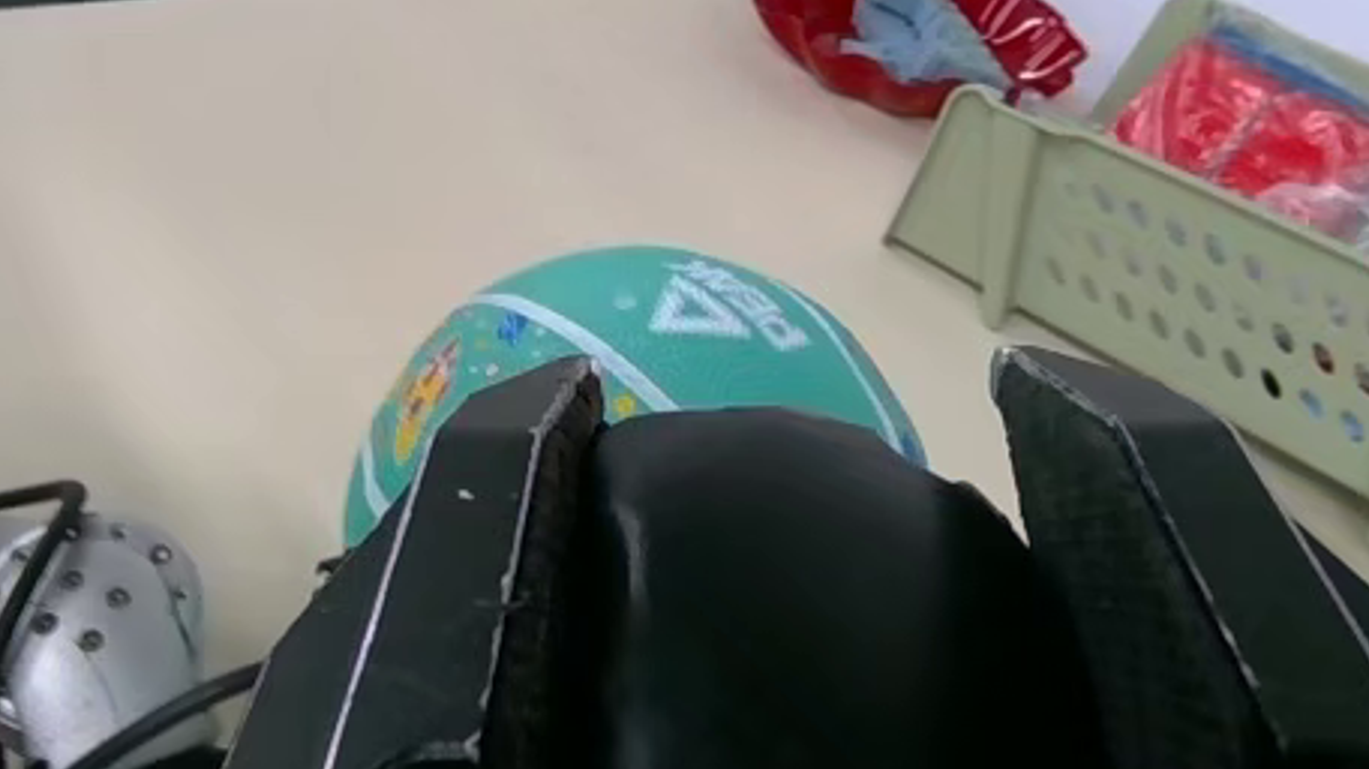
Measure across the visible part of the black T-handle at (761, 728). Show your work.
Actual span ≈ 3.4 cm
Opposite edges: (568, 728), (1097, 728)
Apparent span = 1097 - 568 = 529 px
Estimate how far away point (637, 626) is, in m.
0.071
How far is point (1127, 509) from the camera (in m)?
0.069
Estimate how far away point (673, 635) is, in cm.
7.0
